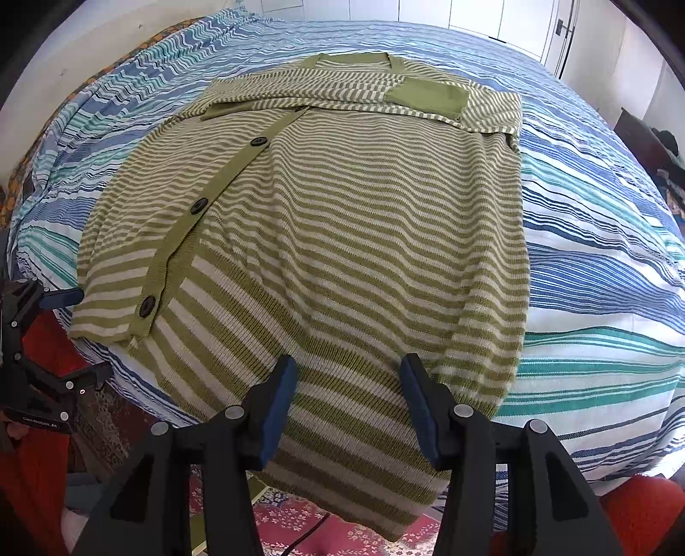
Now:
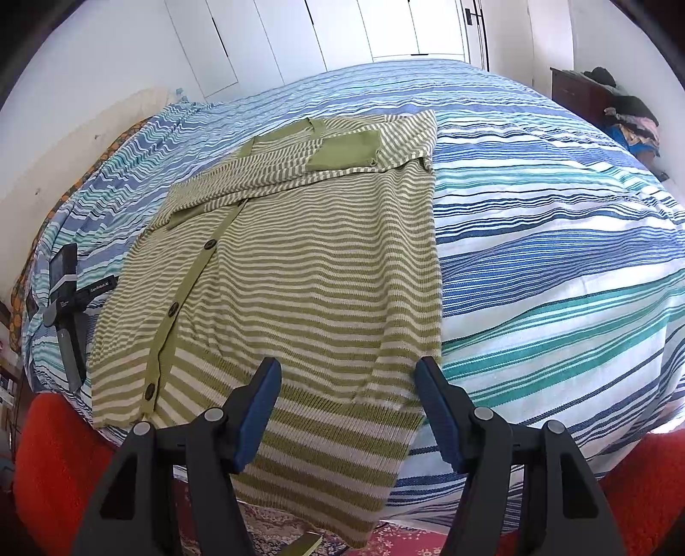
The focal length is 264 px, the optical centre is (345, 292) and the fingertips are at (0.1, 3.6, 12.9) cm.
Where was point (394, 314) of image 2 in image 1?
[480, 290]
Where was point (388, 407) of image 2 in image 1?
[464, 394]
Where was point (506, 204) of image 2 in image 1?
[581, 215]
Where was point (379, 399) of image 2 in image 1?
[454, 384]
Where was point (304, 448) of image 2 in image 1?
[363, 427]
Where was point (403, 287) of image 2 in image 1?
[492, 262]
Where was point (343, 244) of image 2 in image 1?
[428, 189]
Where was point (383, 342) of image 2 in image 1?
[463, 318]
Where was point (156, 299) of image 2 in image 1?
[174, 189]
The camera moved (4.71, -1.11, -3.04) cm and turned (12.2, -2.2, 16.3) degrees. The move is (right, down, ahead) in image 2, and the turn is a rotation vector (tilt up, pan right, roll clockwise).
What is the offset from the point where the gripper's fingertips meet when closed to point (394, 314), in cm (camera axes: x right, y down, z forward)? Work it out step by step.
In image 1: (480, 290)
Lens distortion: too large to triangulate
Depth by eye: about 14.1 cm
Right of the camera = (x - centre x) * depth / focal length = (394 - 345) * 14.1 / 264 = 2.6 cm
Down from the camera = (y - centre y) * depth / focal length = (314 - 292) * 14.1 / 264 = 1.2 cm
From the fingertips = (right, down, depth) - fingertips = (2.6, 1.2, 14.1) - (0.1, 3.6, 12.9) = (2.5, -2.4, 1.2) cm
If I closed now, would that point be between the fingertips? no
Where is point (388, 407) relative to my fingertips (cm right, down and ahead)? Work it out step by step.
In image 1: (464, 394)
Lens distortion: too large to triangulate
Depth by eye: about 11.1 cm
Right of the camera: about 2.0 cm
Down from the camera: about 5.2 cm
From the fingertips = (right, down, depth) - fingertips = (2.0, 5.2, 11.1) - (0.1, 3.6, 12.9) = (1.9, 1.6, -1.8) cm
If I closed now, would that point be between the fingertips? maybe
